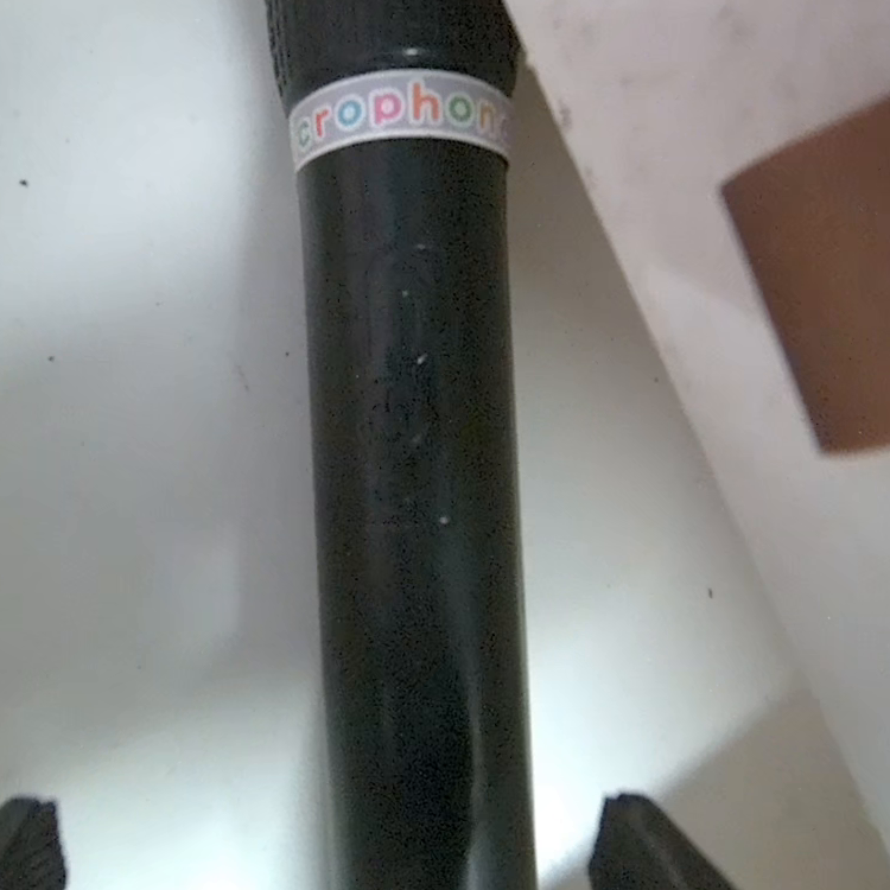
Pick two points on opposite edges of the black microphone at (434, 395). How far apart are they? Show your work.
True size ≈ 3.1 cm
Edge pixels: (311, 405), (512, 390)
Size in the image = √((512 − 311)² + (405 − 390)²) = 202 px
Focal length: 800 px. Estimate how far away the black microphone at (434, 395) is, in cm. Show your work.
Depth = focal length × true size ÷ size in the image = 800 × 3.1 ÷ 202 = 12.3 cm
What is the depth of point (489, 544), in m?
0.119
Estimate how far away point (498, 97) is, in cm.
12.6
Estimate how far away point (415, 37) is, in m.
0.119
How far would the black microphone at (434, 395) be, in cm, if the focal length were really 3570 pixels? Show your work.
Depth = focal length × true size ÷ size in the image = 3570 × 3.1 ÷ 202 = 54.8 cm
